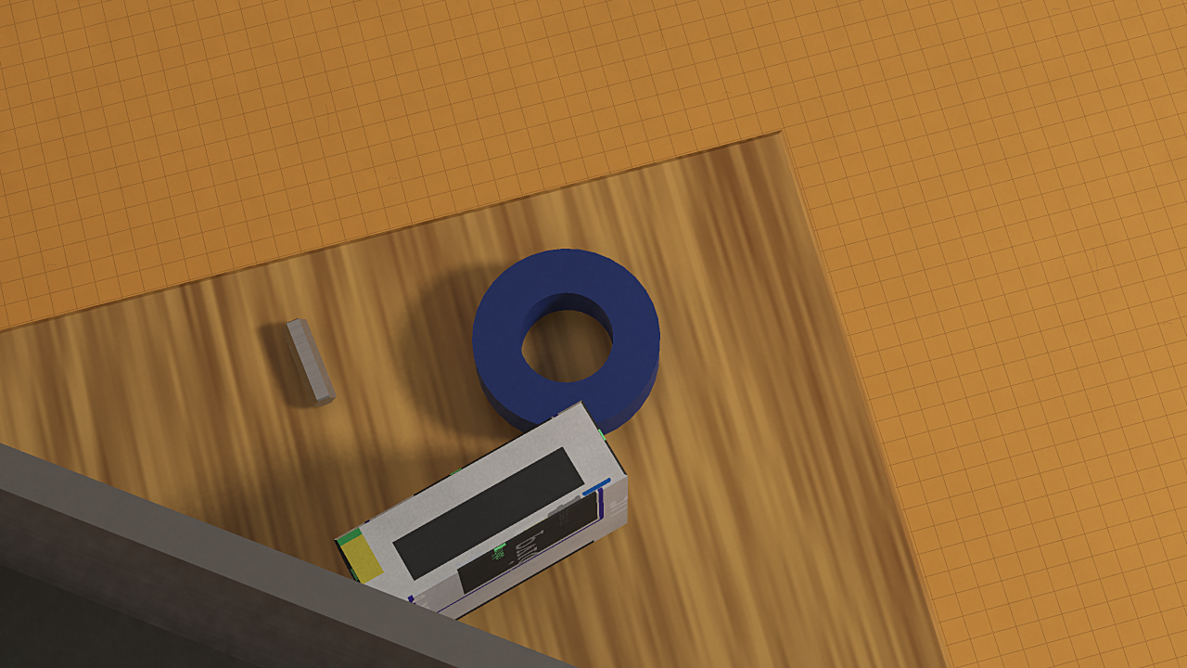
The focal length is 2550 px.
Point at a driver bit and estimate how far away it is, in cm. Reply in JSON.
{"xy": [309, 362], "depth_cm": 87.6}
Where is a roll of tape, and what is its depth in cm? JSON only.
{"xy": [548, 294], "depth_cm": 87.1}
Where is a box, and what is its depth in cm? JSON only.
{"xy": [494, 519], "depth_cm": 79.9}
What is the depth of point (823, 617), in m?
0.856
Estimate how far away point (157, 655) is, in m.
0.851
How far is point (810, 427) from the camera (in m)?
0.876
